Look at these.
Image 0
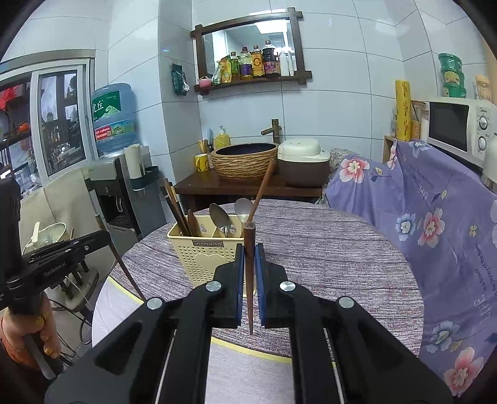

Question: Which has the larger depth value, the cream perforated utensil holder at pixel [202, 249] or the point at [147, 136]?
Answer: the point at [147, 136]

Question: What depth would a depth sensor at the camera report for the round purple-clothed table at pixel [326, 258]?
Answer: 41.5 cm

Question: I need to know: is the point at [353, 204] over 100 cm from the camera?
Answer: no

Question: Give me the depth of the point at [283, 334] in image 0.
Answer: 26.2 cm

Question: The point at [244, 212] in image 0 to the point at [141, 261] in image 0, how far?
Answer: 35.1 cm

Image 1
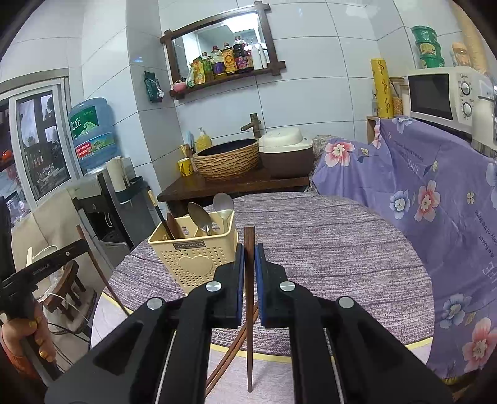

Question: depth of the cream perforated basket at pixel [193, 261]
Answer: 28.4 cm

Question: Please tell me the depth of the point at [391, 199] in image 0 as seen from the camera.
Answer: 69.5 cm

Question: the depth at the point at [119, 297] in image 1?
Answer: 34.9 cm

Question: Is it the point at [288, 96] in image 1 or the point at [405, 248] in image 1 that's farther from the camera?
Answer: the point at [288, 96] in image 1

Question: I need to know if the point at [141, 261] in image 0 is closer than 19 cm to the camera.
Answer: no

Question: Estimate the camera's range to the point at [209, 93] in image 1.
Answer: 110.0 cm

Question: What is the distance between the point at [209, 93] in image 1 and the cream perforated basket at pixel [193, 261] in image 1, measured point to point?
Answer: 115.7 cm

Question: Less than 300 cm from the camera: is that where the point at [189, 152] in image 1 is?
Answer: yes

